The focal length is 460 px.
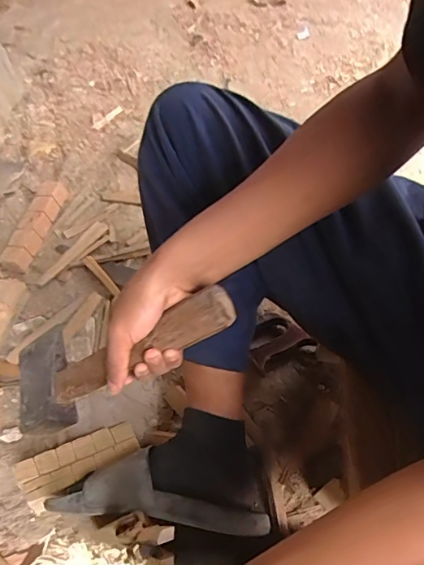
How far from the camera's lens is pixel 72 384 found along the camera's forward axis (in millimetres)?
444

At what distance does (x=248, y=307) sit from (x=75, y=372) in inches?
8.66

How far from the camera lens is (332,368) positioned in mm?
646

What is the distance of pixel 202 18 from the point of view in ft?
4.05

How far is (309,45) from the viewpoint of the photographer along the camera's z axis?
3.705 feet

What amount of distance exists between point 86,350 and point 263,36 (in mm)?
845

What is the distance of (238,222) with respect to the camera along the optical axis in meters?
0.39

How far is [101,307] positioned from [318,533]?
600 millimetres

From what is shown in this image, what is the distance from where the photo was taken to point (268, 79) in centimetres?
110.2

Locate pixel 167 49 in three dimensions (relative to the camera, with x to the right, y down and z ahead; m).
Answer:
(-0.095, -0.496, 1.173)

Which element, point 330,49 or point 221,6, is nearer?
point 330,49

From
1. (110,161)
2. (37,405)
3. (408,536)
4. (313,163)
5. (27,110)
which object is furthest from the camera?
(27,110)

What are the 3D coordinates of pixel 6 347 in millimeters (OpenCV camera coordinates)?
(-327, 114, 739)

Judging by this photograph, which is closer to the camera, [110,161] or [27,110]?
[110,161]

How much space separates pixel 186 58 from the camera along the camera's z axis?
1.15 metres

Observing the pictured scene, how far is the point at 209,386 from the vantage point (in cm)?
52.5

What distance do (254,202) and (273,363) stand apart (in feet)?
1.08

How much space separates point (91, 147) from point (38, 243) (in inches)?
9.69

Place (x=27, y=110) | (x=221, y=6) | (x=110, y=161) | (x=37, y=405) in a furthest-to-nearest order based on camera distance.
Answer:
(x=221, y=6)
(x=27, y=110)
(x=110, y=161)
(x=37, y=405)

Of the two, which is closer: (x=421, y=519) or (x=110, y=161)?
(x=421, y=519)

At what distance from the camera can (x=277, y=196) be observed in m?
0.39

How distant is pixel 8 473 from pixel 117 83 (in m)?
0.85

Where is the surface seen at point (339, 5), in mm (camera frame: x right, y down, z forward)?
(296, -605, 1204)
